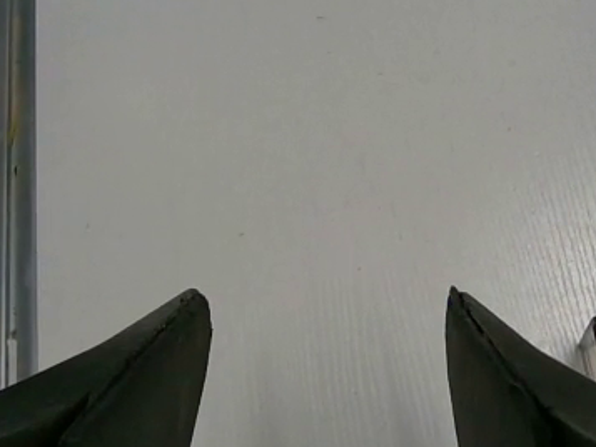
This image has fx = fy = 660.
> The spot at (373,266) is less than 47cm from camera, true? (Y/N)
Y.
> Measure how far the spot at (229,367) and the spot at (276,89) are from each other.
Roughly 16.8cm.
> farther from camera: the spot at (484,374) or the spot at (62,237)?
The spot at (62,237).
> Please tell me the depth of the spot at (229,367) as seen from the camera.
Roughly 35.3cm.
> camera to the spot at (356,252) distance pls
Roughly 35.2cm.
